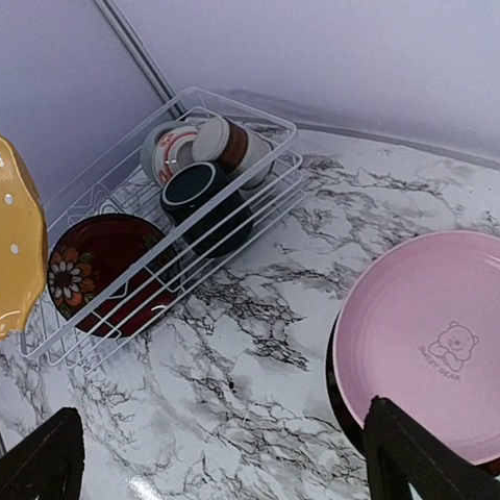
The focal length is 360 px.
Horizontally, the gripper falls on this side of the dark red floral plate located at x=93, y=254 in the photo: right
Pushing the pink plate located at x=447, y=328 to the dark red floral plate located at x=93, y=254 moves it, in depth from the camera, farther
The gripper backs away from the pink plate located at x=447, y=328 by moving to the left.
